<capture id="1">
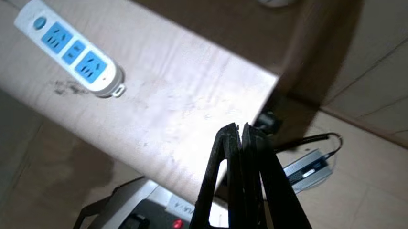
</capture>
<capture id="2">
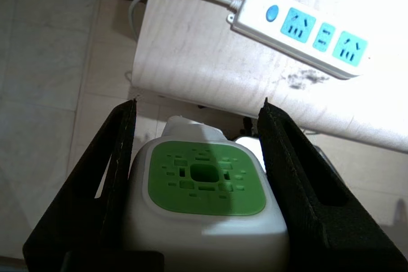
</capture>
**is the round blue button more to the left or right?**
Right

